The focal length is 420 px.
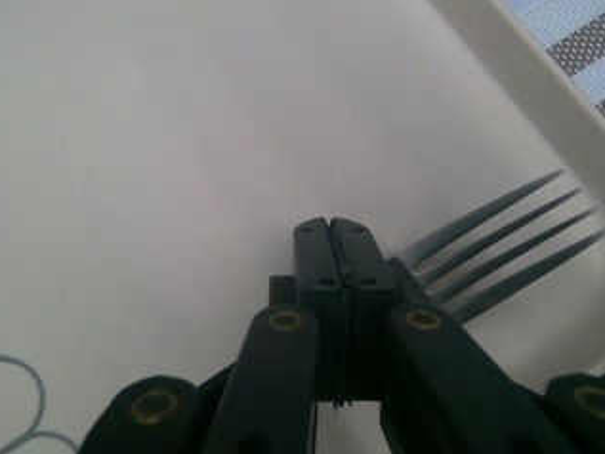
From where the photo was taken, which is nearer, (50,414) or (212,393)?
(212,393)

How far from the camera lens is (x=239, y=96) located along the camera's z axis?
0.123m

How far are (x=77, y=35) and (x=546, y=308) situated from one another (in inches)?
6.22

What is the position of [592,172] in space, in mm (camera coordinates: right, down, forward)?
(79, -15, 114)

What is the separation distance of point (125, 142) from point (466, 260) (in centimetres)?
10.3

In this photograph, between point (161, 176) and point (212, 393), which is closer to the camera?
point (212, 393)

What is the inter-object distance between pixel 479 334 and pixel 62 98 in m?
0.137

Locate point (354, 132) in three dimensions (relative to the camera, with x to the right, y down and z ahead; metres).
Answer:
(0.015, -0.027, 0.121)

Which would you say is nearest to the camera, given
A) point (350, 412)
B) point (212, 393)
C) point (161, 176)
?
point (212, 393)

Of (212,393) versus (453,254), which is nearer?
(212,393)

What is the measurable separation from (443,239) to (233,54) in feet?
0.271

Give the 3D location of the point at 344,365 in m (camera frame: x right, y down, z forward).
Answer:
(0.008, 0.026, 0.077)

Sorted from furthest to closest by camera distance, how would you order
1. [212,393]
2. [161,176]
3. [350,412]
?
[161,176] → [350,412] → [212,393]

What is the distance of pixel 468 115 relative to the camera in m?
0.122

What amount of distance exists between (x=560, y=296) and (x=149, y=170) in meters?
0.118

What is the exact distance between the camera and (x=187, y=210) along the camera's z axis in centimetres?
11.6

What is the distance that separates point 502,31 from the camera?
11.7 cm

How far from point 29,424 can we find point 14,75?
101mm

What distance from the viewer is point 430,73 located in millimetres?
125

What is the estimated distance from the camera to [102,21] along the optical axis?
127mm

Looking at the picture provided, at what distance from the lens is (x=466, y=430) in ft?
0.153

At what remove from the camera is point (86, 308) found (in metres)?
0.111

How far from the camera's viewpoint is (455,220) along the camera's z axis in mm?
116
